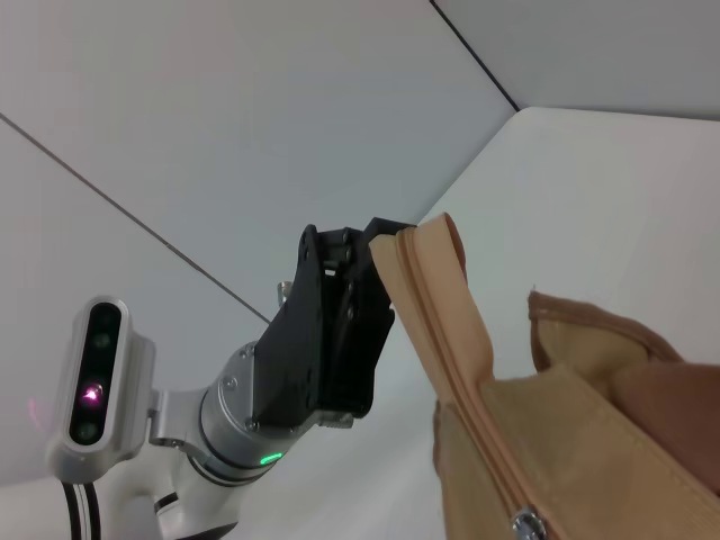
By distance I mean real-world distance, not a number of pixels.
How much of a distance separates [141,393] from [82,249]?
476 millimetres

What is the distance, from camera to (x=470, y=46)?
814 mm

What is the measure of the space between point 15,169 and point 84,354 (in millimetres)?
484

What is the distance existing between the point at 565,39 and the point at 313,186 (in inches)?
12.28

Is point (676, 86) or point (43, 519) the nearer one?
point (43, 519)

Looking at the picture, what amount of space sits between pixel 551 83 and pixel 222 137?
1.199 ft

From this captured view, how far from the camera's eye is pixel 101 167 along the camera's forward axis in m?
0.705

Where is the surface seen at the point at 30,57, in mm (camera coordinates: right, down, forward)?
(-322, -205, 657)

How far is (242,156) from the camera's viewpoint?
2.482ft

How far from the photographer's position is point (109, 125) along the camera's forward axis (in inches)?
27.49

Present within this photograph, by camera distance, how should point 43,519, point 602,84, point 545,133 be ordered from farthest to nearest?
point 545,133 > point 602,84 > point 43,519

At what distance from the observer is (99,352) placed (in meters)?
0.277

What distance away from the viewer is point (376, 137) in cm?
80.9

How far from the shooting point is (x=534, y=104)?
81.3 centimetres

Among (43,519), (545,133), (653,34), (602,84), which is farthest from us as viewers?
(545,133)

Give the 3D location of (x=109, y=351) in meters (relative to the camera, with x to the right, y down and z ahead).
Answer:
(-0.105, 0.032, 0.279)

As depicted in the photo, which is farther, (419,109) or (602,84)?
(419,109)

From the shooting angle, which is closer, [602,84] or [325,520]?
[325,520]

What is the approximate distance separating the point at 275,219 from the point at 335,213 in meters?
0.074

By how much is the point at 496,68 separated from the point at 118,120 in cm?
43.1

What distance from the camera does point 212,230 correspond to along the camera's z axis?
764 mm

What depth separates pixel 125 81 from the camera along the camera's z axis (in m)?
0.694

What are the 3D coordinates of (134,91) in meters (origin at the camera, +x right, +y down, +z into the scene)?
(-0.237, -0.183, 0.699)
